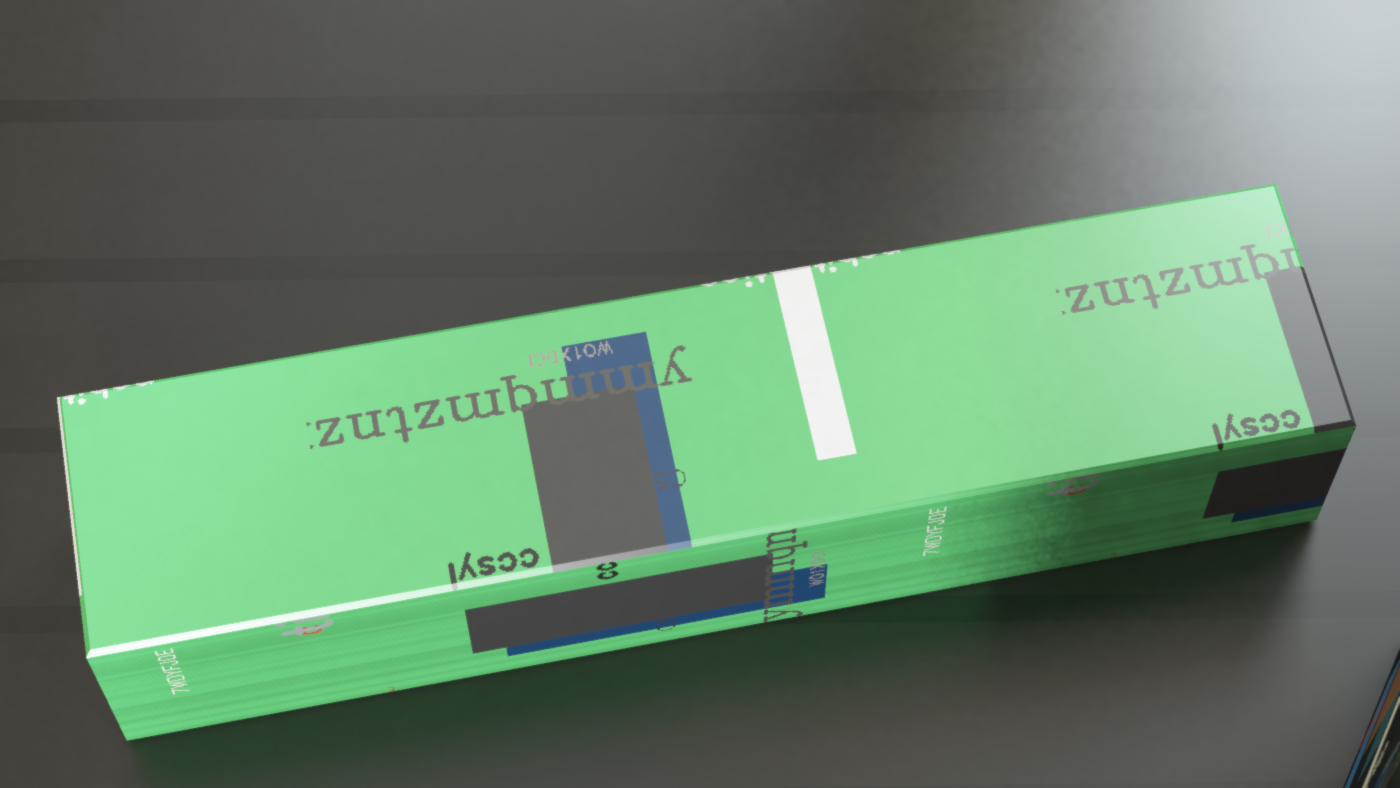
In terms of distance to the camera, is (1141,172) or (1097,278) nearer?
(1097,278)

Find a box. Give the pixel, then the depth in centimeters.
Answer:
(697, 460), 46.3 centimeters

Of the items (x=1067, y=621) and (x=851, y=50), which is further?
(x=851, y=50)

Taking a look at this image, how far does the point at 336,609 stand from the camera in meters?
0.45

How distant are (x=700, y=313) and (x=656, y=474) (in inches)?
1.13

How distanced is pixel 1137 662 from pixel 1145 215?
0.07m

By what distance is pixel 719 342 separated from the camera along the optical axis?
1.549ft

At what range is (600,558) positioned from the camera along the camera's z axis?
456mm

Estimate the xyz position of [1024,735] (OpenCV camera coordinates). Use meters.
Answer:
(0.052, 0.054, 0.481)

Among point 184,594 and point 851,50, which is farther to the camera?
point 851,50

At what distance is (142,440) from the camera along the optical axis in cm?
46.5

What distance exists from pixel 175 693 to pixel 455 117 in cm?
12.2

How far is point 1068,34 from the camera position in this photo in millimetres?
542

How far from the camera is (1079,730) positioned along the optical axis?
1.579ft

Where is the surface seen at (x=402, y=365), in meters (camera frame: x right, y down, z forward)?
(-0.046, -0.004, 0.471)

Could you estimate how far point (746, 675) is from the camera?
19.12 inches

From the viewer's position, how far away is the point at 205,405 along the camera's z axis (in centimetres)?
46.8

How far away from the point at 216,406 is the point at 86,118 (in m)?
0.09
